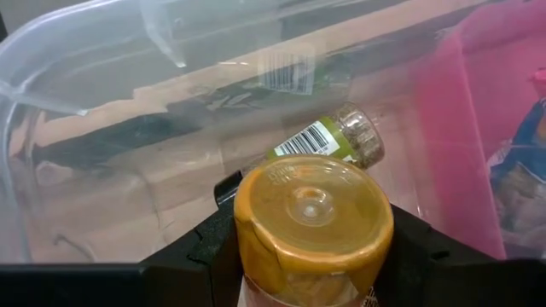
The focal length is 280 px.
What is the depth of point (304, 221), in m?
0.08
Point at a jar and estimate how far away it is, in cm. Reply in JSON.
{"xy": [308, 230], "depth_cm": 7.3}
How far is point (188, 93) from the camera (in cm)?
20.4
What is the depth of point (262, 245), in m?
0.07
